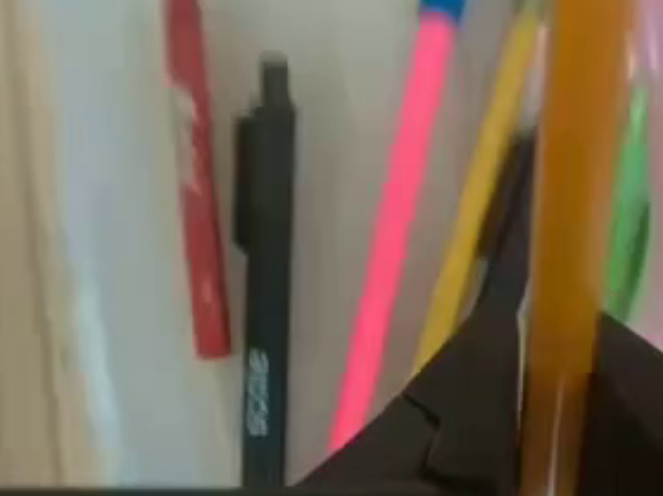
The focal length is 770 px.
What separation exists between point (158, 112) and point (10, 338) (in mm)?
62

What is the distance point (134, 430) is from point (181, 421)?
1.1 cm

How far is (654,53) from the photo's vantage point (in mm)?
162

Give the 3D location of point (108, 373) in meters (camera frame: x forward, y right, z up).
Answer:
(0.192, -0.050, -0.029)

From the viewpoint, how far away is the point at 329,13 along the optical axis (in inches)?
6.98

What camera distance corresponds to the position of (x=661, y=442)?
0.208 ft

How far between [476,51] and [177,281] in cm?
8.8

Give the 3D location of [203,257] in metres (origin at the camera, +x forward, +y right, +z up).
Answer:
(0.182, -0.028, -0.002)

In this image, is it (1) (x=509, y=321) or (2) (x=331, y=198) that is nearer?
(1) (x=509, y=321)

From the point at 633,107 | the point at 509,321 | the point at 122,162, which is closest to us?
the point at 509,321

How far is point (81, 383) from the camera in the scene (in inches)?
7.58

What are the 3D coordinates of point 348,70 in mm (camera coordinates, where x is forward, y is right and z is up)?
(178, 4, 41)

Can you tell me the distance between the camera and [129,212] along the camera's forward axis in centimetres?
18.8

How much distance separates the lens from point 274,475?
0.183 m

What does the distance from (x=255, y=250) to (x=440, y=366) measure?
0.330 feet

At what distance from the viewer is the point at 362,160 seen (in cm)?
18.0

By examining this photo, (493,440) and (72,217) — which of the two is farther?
(72,217)

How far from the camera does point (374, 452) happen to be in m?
0.065

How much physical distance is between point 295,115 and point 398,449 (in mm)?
124

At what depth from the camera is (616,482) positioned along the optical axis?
2.91 inches

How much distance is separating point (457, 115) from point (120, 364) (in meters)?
0.097

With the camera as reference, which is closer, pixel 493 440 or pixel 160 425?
pixel 493 440

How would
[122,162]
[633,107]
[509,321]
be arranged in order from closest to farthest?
[509,321], [633,107], [122,162]
